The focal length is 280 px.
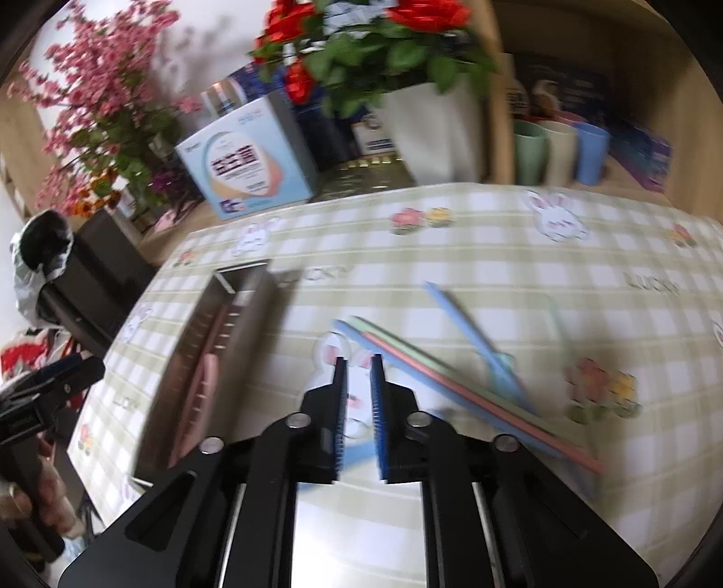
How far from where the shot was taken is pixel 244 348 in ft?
0.839

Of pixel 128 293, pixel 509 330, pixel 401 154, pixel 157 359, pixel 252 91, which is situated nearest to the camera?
pixel 509 330

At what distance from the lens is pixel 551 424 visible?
14.8 cm

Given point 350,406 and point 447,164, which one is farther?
point 447,164

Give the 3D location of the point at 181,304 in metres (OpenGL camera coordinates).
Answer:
(-0.284, -0.006, -0.389)

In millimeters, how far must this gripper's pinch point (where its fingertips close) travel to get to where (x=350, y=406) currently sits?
94

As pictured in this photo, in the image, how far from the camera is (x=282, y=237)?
16.21 inches

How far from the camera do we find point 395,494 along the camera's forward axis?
0.156 m

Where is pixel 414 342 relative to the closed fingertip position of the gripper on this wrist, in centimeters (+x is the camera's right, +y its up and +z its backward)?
(4.8, 0.1, -10.3)

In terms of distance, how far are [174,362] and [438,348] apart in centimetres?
26.9

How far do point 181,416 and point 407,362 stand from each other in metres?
0.245

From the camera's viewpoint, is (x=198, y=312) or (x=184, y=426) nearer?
(x=184, y=426)

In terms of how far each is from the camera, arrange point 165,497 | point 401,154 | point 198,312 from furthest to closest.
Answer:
point 401,154 > point 198,312 > point 165,497

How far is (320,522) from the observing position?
153 mm

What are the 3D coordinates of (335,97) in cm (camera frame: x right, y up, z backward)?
(-2.7, 26.3, -29.2)

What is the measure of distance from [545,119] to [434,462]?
566 mm

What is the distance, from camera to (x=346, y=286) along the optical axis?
0.984 feet

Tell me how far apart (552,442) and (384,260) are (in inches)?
9.64

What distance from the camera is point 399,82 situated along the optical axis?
254mm

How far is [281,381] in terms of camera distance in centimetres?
24.4

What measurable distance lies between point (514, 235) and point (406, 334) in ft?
0.578

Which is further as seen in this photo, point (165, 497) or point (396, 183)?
point (396, 183)

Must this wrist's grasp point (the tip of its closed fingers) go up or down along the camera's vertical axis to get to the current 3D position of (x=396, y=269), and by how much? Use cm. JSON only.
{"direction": "up", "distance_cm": 6.9}

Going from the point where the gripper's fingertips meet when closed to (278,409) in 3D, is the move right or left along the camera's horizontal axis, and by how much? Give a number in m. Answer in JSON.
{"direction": "left", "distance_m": 0.070}

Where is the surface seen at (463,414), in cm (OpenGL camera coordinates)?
(7.7, -8.2, -18.0)

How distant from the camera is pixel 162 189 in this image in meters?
0.757

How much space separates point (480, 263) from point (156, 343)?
1.492 ft
